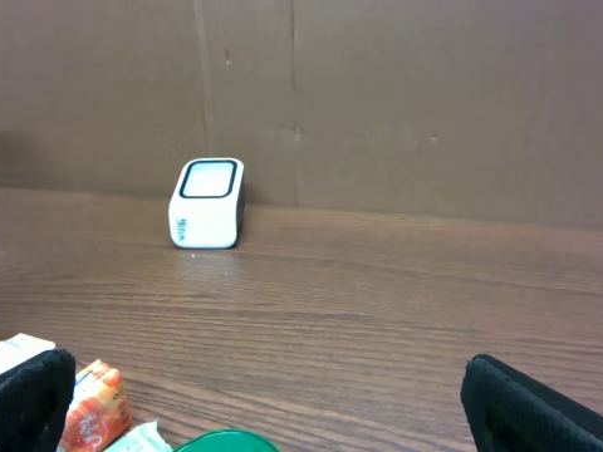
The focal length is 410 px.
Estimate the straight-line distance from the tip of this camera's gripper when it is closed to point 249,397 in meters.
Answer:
0.24

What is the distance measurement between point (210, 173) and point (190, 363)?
0.935ft

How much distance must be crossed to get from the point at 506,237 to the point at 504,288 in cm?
12.4

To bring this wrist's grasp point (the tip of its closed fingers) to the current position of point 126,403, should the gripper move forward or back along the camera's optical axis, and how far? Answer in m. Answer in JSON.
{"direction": "forward", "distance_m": 0.188}

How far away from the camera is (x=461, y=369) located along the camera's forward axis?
34.2 cm

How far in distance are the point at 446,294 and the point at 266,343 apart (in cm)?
19.6

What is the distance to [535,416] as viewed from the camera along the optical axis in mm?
73

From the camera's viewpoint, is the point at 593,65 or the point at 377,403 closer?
the point at 377,403

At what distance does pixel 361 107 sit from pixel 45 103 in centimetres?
55.4

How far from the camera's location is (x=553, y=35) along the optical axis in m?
0.49

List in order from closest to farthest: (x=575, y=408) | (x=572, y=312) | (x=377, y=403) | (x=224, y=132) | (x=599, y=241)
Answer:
1. (x=575, y=408)
2. (x=377, y=403)
3. (x=572, y=312)
4. (x=599, y=241)
5. (x=224, y=132)

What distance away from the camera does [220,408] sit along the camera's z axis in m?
0.31

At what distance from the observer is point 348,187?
621mm

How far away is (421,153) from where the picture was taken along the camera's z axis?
1.891ft

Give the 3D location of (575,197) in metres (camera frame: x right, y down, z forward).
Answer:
(0.356, -0.037, 0.554)

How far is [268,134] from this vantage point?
2.022ft

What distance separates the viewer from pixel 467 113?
1.776 feet

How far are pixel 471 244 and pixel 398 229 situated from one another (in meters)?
0.09

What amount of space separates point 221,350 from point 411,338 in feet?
0.56

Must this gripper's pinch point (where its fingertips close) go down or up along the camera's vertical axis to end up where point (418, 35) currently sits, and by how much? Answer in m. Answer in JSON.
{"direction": "up", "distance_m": 0.272}

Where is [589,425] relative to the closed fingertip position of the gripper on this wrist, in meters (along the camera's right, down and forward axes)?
(0.051, -0.004, -0.030)

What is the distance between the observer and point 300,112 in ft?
1.94

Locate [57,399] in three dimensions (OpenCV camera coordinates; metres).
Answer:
(-0.054, 0.038, 0.085)

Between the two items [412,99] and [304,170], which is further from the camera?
[304,170]

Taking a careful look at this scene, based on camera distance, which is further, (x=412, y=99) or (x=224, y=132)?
(x=224, y=132)

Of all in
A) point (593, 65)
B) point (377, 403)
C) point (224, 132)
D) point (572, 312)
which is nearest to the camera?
point (377, 403)

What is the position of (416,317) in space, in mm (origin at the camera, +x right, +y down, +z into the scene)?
(110, 88, 404)
